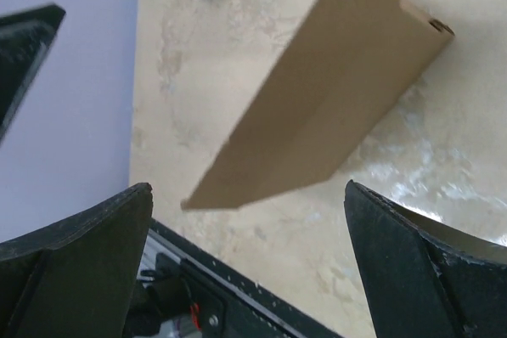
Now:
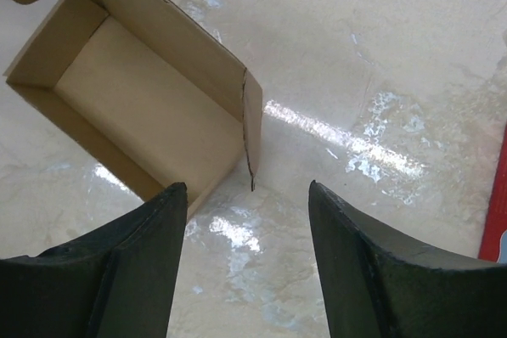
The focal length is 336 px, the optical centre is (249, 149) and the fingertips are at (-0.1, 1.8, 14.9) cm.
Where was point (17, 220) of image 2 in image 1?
[294, 261]
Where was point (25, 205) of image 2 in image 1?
[297, 249]
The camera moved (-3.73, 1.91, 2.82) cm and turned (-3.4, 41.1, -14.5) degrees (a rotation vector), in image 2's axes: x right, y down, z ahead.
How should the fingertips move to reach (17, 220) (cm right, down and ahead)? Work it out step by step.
Match in image 1: (294, 261)
Lens distortion: small, but the point shifts too little to triangulate reliably
Depth ≈ 30.6 cm
Right of the camera ≈ -21.5 cm
Down from the camera ≈ 6.6 cm
Offset = (right, down, depth) − fingertips = (-21.5, 6.6, 30.6) − (-0.1, 1.8, 14.9) = (-21.4, 4.8, 15.7) cm
Between the fingers? no
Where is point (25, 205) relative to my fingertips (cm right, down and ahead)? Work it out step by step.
Match in image 1: (297, 249)
Lens distortion: small, but the point shifts too little to triangulate reliably
Depth ≈ 30.6 cm
Right of the camera ≈ -20.8 cm
Down from the camera ≈ 5.1 cm
Offset = (right, down, depth) − fingertips = (-20.8, 5.1, 30.6) − (-0.1, 1.8, 14.9) = (-20.7, 3.3, 15.7) cm
Between the fingers? no
